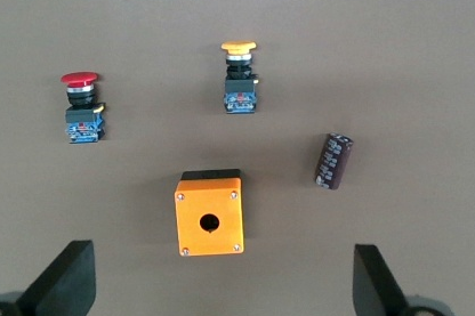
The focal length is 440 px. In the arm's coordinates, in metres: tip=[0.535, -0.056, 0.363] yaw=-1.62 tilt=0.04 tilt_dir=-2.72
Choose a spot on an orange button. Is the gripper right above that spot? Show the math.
Orange button: at (240, 78)
Going straight down, the gripper lands at: (239, 100)
Error right in the image ≈ 0.002 m
Error up in the image ≈ 0.025 m
Image right, in the arm's axes = (cos(yaw), sin(yaw)) = (cos(-1.62), sin(-1.62)) = (-0.049, -0.999)
Image up, in the arm's axes = (-sin(yaw), cos(yaw)) = (0.999, -0.049)
Move = error right × image right + error up × image up = 0.002 × (-0.049, -0.999) + 0.025 × (0.999, -0.049) = (0.025, -0.003) m
Goal = tip + move = (0.535, -0.056) + (0.025, -0.003) = (0.560, -0.059) m
Distance to move = √(0.025² + (-0.003)²) = 0.025 m
Lined up (within 0.02 m)? 0.025 ≥ 0.02, so no
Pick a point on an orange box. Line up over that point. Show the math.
Orange box: at (209, 217)
Going straight down, the gripper lands at: (239, 100)
Error right in the image ≈ -0.036 m
Error up in the image ≈ -0.132 m
Image right, in the arm's axes = (cos(yaw), sin(yaw)) = (cos(-1.62), sin(-1.62)) = (-0.049, -0.999)
Image up, in the arm's axes = (-sin(yaw), cos(yaw)) = (0.999, -0.049)
Move = error right × image right + error up × image up = -0.036 × (-0.049, -0.999) + (-0.132) × (0.999, -0.049) = (-0.130, 0.042) m
Goal = tip + move = (0.535, -0.056) + (-0.130, 0.042) = (0.405, -0.014) m
Distance to move = √((-0.130)² + 0.042²) = 0.137 m
Lined up before the move (within 0.02 m)? 0.137 ≥ 0.02, so no
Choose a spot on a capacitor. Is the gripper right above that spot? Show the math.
Capacitor: at (336, 160)
Going straight down, the gripper lands at: (239, 100)
Error right in the image ≈ 0.111 m
Error up in the image ≈ -0.072 m
Image right, in the arm's axes = (cos(yaw), sin(yaw)) = (cos(-1.62), sin(-1.62)) = (-0.049, -0.999)
Image up, in the arm's axes = (-sin(yaw), cos(yaw)) = (0.999, -0.049)
Move = error right × image right + error up × image up = 0.111 × (-0.049, -0.999) + (-0.072) × (0.999, -0.049) = (-0.077, -0.107) m
Goal = tip + move = (0.535, -0.056) + (-0.077, -0.107) = (0.458, -0.163) m
Distance to move = √((-0.077)² + (-0.107)²) = 0.132 m
Lined up (within 0.02 m)? 0.132 ≥ 0.02, so no
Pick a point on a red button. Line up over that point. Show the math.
Red button: at (81, 106)
Going straight down, the gripper lands at: (239, 100)
Error right in the image ≈ -0.178 m
Error up in the image ≈ -0.005 m
Image right, in the arm's axes = (cos(yaw), sin(yaw)) = (cos(-1.62), sin(-1.62)) = (-0.049, -0.999)
Image up, in the arm's axes = (-sin(yaw), cos(yaw)) = (0.999, -0.049)
Move = error right × image right + error up × image up = -0.178 × (-0.049, -0.999) + (-0.005) × (0.999, -0.049) = (0.004, 0.178) m
Goal = tip + move = (0.535, -0.056) + (0.004, 0.178) = (0.539, 0.122) m
Distance to move = √(0.004² + 0.178²) = 0.178 m
Lined up before the move (within 0.02 m)? 0.178 ≥ 0.02, so no
